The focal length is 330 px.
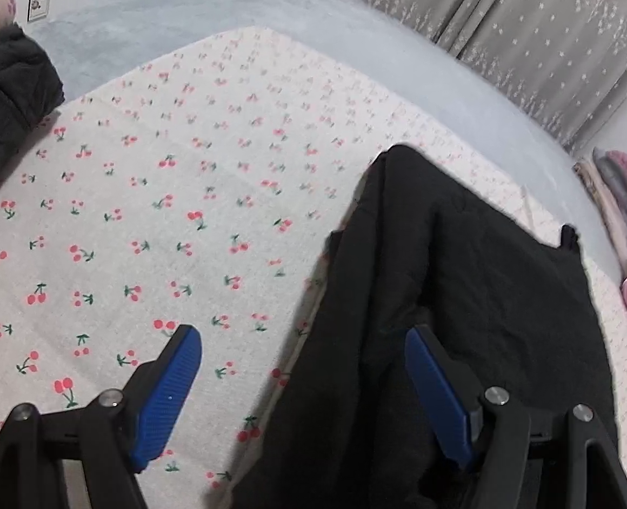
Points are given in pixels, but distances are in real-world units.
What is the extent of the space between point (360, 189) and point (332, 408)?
8.81 inches

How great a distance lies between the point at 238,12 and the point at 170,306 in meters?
0.582

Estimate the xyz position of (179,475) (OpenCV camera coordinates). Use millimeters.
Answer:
(-70, 119, 137)

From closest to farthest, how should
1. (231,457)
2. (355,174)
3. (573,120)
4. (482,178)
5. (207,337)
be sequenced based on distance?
(231,457) < (207,337) < (355,174) < (482,178) < (573,120)

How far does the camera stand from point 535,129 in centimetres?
104.3

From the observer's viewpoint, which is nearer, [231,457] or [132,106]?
[231,457]

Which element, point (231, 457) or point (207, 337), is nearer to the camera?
point (231, 457)

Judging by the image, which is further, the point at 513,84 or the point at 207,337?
the point at 513,84

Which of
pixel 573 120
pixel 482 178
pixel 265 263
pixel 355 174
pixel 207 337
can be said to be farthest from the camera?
pixel 573 120

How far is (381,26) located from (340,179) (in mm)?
884

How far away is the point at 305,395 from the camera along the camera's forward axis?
0.487 feet

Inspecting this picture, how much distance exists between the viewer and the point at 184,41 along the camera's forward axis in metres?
0.362

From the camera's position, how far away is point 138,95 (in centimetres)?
27.5

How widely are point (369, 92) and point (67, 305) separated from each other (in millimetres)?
491

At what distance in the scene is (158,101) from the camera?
0.281 metres

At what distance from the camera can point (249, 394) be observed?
0.589ft

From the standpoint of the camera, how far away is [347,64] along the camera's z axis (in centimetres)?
51.9

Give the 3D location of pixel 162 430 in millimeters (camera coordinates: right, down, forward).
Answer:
(-40, 47, 73)

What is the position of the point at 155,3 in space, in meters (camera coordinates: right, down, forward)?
(-0.269, -0.433, 0.401)

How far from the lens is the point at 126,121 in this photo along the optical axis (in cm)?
25.1

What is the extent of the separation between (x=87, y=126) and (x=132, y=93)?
0.070 metres

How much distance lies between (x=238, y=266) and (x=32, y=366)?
0.153m

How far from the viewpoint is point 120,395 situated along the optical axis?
0.068 m
